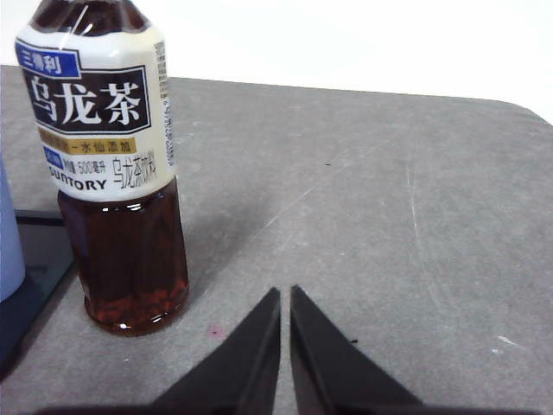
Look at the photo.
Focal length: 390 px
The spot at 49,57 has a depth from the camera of 15.1 centimetres.
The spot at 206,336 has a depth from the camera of 24.7 centimetres.
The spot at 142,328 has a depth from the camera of 23.8 centimetres.
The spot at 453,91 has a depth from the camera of 69.8 centimetres.
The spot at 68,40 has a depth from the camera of 15.0 centimetres.
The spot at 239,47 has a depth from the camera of 65.1 centimetres.
